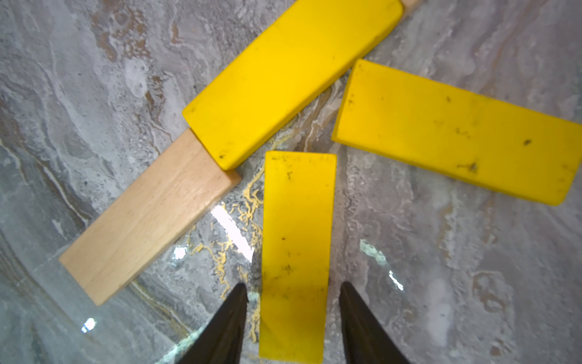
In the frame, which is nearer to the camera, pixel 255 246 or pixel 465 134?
pixel 465 134

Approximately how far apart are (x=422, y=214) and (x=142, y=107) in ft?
0.475

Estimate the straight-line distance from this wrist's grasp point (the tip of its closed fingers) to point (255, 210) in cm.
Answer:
4.1

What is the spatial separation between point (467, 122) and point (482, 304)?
84 mm

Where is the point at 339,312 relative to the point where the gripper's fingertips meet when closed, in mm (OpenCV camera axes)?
(24, 13, 10)

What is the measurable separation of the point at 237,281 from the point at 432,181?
4.21 inches

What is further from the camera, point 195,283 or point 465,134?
point 195,283

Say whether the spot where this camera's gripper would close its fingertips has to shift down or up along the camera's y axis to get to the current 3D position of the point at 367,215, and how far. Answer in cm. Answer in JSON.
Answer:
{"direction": "up", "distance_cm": 3.4}

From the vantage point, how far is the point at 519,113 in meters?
0.076

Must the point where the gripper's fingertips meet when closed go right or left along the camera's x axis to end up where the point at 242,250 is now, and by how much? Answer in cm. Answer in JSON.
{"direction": "left", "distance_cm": 2.6}

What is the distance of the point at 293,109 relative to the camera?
83 mm

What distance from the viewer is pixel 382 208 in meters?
0.098

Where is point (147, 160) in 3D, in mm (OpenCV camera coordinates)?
(-73, -9, 104)

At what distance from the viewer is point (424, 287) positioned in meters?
0.101

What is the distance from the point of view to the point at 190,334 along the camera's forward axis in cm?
11.2

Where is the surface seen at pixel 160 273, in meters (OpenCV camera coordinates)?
(-0.070, 0.048, 0.110)

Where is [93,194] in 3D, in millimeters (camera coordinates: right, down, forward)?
(-104, 8, 108)

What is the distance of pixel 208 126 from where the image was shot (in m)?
0.085

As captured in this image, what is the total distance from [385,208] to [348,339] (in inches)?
2.15

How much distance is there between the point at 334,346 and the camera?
0.352 feet

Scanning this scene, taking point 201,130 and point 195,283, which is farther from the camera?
point 195,283

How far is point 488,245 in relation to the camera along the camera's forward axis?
9.7 cm

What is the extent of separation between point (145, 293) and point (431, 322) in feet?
0.494

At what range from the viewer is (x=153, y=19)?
3.80 inches

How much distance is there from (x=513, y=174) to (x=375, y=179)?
0.161ft
